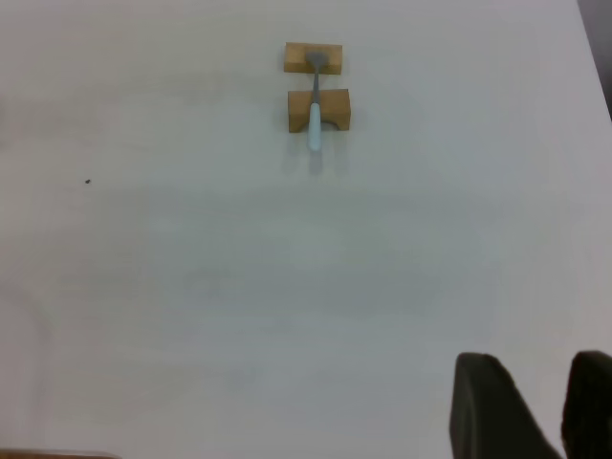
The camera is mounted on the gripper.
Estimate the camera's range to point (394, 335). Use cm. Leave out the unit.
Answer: 49.1
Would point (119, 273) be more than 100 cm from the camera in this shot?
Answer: Nope.
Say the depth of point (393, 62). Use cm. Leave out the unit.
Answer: 63.6
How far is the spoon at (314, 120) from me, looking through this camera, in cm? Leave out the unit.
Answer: 55.6
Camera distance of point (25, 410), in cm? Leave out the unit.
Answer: 45.3
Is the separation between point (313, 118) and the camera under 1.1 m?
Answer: Yep.
